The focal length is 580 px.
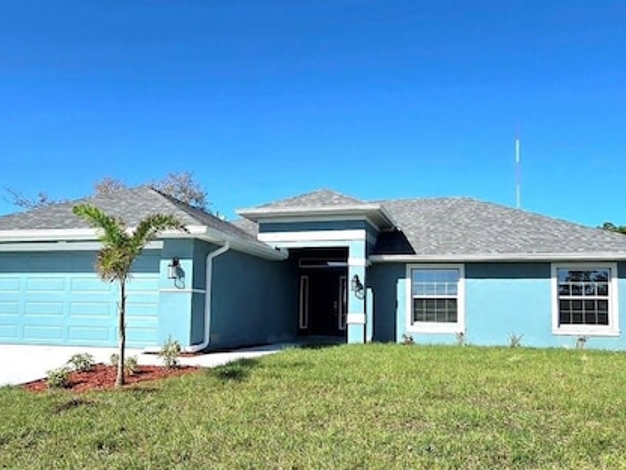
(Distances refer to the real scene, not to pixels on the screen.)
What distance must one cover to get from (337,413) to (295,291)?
1322 centimetres

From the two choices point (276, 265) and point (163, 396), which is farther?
point (276, 265)

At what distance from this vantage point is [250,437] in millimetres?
5600

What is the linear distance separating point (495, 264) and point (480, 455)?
11.8 metres

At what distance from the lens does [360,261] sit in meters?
16.0

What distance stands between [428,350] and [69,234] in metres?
8.96

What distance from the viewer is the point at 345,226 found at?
53.3ft

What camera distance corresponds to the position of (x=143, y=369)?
9.97m

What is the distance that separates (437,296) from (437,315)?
0.56 metres

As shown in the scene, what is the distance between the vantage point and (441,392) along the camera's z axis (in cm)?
788

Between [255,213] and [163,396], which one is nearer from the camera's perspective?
[163,396]

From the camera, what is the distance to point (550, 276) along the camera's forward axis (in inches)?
623

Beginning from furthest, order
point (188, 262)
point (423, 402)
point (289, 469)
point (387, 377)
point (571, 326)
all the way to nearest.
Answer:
point (571, 326), point (188, 262), point (387, 377), point (423, 402), point (289, 469)

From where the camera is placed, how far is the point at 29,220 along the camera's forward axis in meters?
15.4

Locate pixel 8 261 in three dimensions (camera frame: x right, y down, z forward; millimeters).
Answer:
(-7762, 676, 14916)

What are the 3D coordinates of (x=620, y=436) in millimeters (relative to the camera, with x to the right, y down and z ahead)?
(3014, 1969, 5659)

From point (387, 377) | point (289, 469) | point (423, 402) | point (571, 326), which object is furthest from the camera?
point (571, 326)

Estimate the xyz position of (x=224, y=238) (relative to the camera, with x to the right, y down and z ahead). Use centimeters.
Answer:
(-204, 9, 1353)

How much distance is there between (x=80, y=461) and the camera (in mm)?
4923

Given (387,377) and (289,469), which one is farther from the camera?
(387,377)

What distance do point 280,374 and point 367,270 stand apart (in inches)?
310

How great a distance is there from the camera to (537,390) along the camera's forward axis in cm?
804

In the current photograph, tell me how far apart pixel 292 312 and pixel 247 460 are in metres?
14.5
